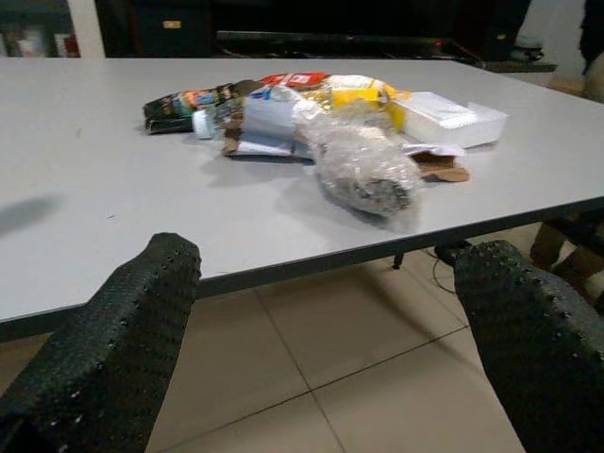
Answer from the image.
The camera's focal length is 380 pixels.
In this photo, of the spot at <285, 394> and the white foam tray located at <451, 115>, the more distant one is the spot at <285, 394>.
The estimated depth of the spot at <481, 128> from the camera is 46.3 centimetres.
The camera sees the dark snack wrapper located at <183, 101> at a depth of 42.8 centimetres.
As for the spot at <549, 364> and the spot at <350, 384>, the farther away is the spot at <350, 384>.
